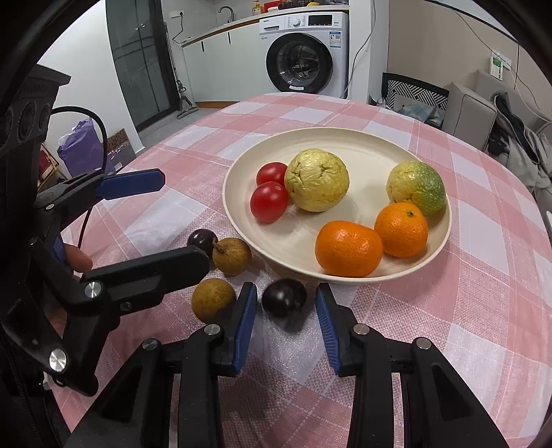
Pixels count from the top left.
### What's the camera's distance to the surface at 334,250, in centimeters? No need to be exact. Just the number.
11

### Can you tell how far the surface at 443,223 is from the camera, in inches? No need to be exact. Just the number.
5

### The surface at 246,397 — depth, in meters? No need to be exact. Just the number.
0.09

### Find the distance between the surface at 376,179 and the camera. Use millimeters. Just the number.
194

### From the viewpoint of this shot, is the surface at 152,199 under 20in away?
yes

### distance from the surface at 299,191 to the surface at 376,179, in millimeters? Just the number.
100

